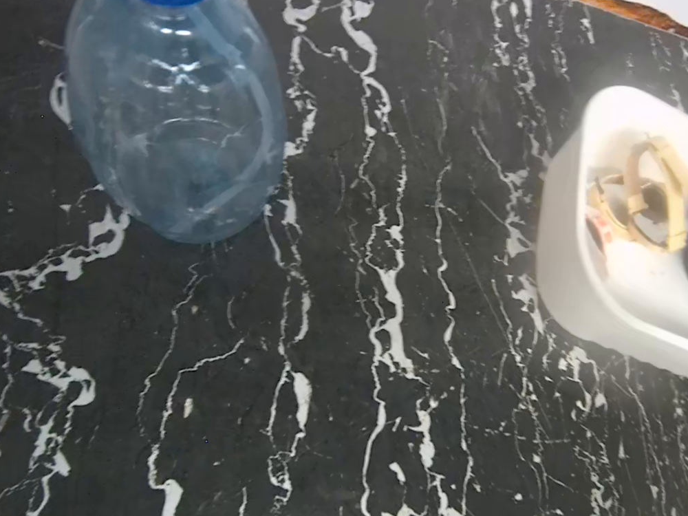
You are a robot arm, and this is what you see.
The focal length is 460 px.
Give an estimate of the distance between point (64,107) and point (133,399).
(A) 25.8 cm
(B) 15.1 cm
(B)
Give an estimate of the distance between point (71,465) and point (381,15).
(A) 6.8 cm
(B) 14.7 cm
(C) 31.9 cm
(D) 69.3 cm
(C)
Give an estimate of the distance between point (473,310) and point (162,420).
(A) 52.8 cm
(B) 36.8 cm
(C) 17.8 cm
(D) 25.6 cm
(C)
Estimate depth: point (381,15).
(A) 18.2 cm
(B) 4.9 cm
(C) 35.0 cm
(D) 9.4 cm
(C)
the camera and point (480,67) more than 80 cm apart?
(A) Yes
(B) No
(B)
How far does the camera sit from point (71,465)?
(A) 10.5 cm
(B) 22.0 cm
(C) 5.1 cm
(B)
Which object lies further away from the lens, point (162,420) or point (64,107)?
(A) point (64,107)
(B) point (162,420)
(A)
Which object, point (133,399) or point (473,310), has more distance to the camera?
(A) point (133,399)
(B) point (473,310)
(B)
